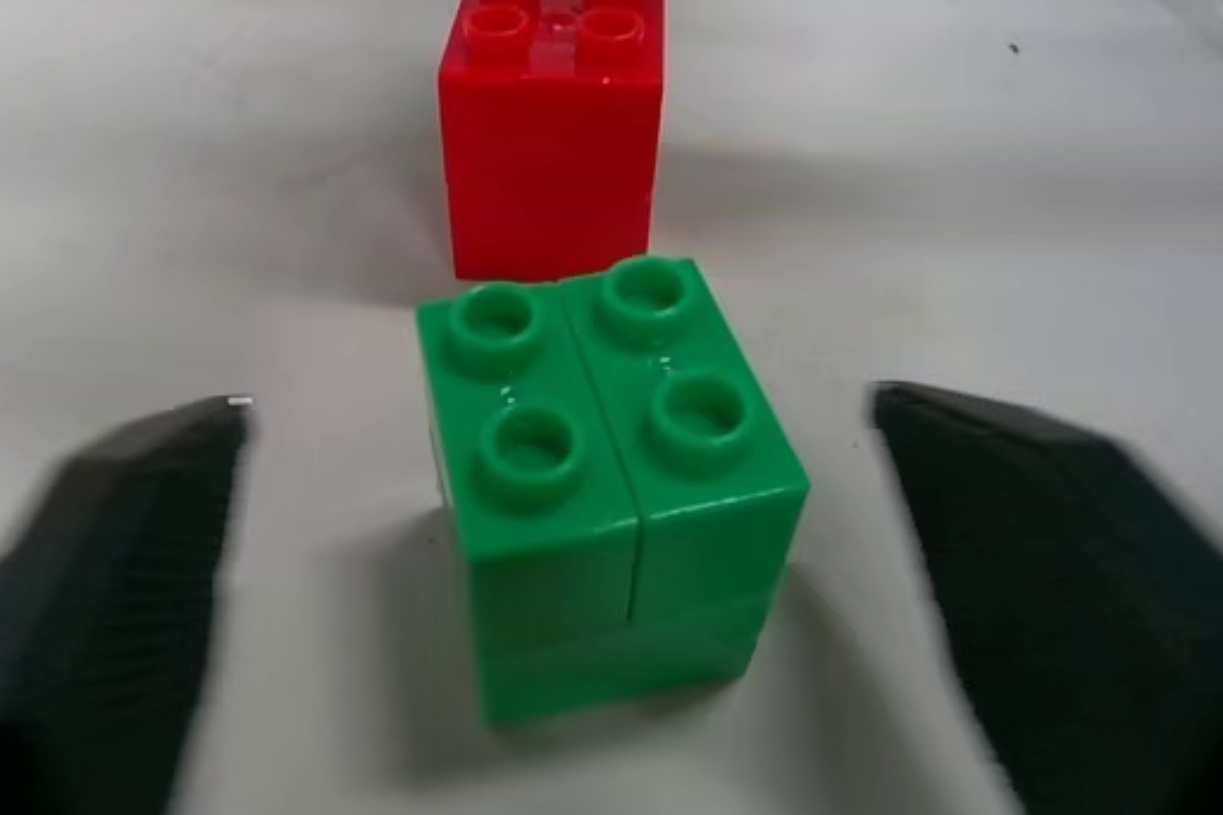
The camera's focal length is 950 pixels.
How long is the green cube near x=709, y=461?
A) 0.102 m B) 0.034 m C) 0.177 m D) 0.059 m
B
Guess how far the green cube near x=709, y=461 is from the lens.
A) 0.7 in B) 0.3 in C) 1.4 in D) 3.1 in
D
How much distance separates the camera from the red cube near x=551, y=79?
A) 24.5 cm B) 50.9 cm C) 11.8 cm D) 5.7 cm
C
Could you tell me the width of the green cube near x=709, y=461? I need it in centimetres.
1.5 cm.
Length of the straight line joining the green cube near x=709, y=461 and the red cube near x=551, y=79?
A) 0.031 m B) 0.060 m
B
